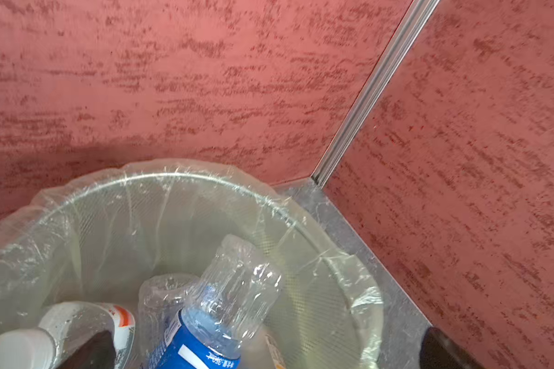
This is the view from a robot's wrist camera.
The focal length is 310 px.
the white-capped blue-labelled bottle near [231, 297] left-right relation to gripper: left
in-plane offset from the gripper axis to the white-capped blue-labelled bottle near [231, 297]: left by 29 mm and down by 129 mm
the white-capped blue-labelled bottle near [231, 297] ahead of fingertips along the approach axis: 137 mm
